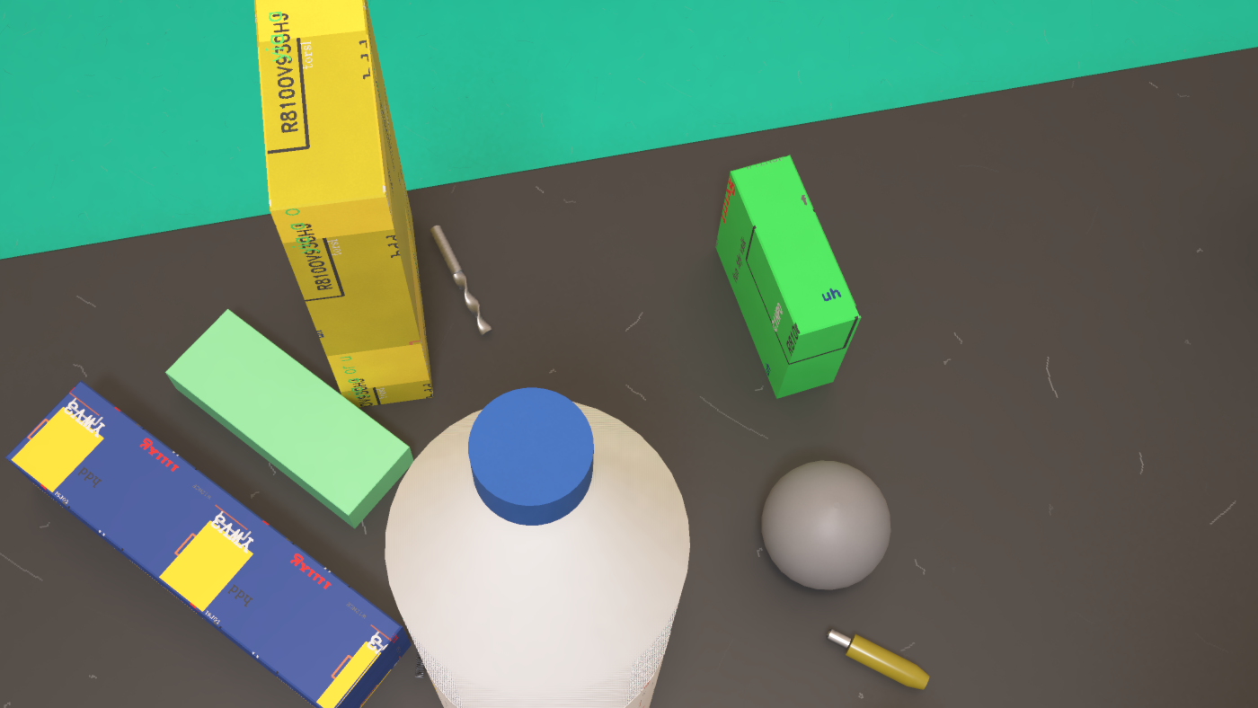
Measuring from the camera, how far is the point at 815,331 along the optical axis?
61.7cm

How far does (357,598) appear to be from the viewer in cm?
59.9

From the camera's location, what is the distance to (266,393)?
0.653 meters

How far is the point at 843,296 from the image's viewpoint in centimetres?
62.4

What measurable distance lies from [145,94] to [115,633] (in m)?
1.031

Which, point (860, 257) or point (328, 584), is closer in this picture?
point (328, 584)

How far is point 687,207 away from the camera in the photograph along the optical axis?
0.724 m

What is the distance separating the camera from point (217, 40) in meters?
1.561

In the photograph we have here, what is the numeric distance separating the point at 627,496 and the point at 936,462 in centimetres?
32.9

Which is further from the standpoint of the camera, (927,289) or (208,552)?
(927,289)

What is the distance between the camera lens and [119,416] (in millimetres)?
628

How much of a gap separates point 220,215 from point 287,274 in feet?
2.693

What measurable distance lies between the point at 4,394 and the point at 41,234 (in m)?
0.857

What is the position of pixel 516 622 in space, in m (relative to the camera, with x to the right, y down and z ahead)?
(-0.030, 0.071, 0.375)

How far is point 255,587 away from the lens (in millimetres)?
600

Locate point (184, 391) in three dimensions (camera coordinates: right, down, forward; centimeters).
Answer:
(-20.7, 1.7, 66.2)

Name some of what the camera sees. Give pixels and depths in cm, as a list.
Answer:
- box (784,277): 62.6 cm
- plug (881,659): 62.4 cm

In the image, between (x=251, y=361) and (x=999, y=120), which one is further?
(x=999, y=120)
